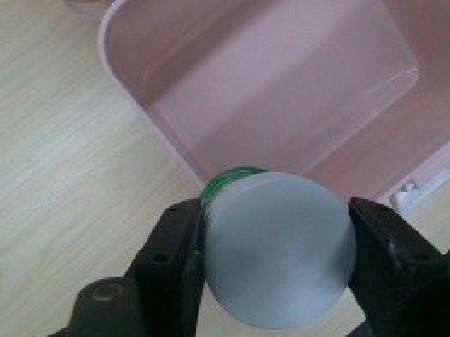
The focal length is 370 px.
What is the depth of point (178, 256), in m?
0.077
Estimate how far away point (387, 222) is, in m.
0.090
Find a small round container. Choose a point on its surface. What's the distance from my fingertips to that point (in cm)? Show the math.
Where the fingertips would meet: at (272, 228), depth ≈ 11.4 cm
Small round container: at (278, 225), depth ≈ 9.3 cm
Forward = object depth − fingertip depth = 9.3 − 11.4 = -2.1 cm
Right of the fingertips ≈ 0.0 cm
Down from the fingertips ≈ -0.2 cm
Distance = √(forward² + right² + down²) = √((-2.1)² + 0.0² + (-0.2)²) = 2.1 cm
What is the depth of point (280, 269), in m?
0.094
